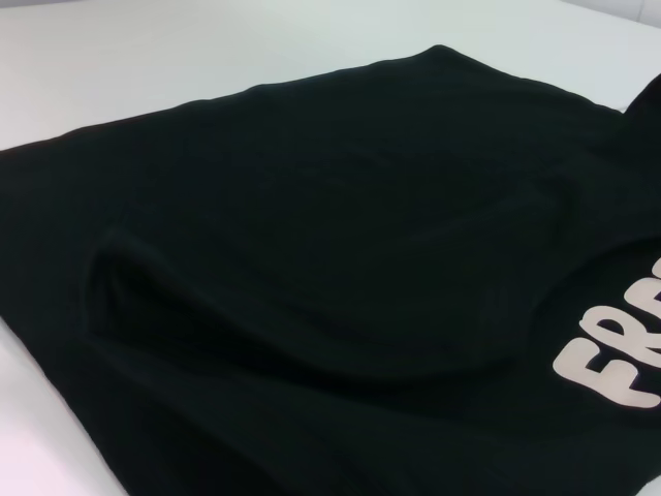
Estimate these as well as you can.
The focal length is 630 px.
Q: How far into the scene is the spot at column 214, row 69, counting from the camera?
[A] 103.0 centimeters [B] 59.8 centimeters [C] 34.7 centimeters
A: [B]
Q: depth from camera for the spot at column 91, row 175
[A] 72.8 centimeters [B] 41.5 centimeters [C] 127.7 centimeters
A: [B]
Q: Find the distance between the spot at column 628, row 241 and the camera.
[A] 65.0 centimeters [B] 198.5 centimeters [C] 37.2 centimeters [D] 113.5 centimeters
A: [C]
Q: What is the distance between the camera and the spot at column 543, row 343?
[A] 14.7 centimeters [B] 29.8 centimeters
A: [B]
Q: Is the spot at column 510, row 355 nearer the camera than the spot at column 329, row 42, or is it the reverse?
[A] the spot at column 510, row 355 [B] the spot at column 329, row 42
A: [A]
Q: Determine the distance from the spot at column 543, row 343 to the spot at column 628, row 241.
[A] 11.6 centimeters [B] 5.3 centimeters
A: [A]
